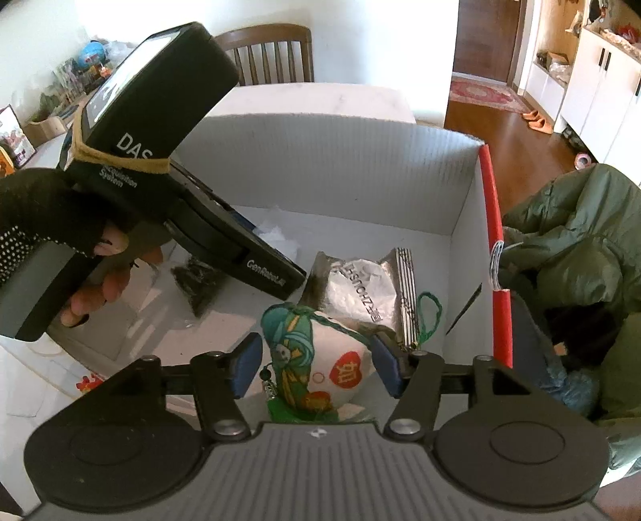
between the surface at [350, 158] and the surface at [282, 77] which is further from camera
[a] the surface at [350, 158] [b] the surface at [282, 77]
[b]
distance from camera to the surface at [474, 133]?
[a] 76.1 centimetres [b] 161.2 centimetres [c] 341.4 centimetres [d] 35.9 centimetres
[b]
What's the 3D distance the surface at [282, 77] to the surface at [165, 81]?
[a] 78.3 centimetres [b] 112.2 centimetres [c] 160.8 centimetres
[b]
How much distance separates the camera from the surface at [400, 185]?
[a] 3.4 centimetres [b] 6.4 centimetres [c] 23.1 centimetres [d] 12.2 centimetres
[c]
